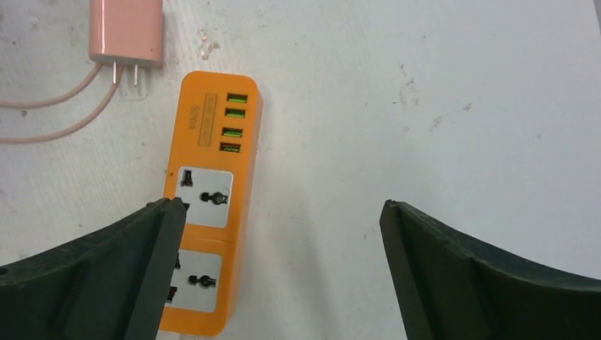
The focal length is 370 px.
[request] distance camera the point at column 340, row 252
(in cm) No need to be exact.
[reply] 29 cm
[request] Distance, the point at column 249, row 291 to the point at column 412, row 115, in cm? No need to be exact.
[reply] 19 cm
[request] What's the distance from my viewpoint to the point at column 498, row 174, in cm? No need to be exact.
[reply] 32 cm
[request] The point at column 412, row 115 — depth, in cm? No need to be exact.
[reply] 30 cm
